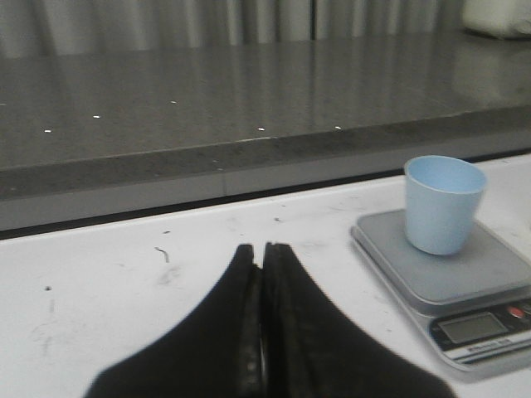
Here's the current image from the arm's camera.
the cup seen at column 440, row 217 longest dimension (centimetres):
10
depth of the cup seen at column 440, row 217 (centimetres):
39
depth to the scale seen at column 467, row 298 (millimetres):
377
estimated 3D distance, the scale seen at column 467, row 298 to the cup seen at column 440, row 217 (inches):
3
